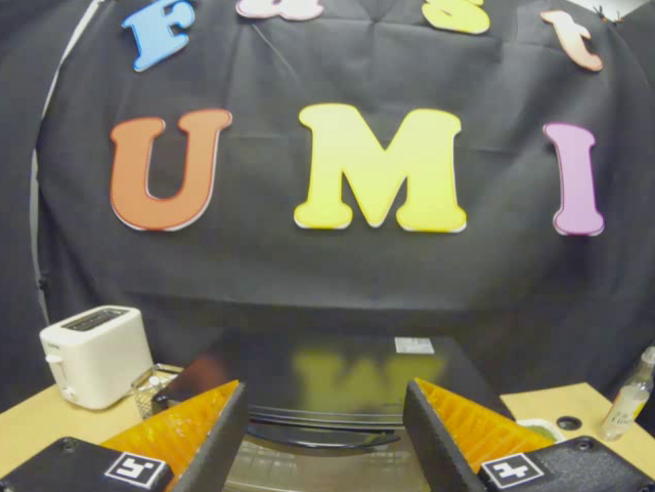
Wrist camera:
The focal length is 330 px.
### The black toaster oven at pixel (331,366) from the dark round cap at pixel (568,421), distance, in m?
approx 0.461 metres

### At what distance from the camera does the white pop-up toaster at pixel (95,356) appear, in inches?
I'd estimate 16.2 inches.

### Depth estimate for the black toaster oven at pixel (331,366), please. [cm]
That's 33.1 centimetres.

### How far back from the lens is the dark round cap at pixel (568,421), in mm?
Estimated at 367 millimetres.

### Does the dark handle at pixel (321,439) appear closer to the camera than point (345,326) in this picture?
yes

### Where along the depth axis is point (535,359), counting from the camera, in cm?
Looks like 60.1 centimetres.

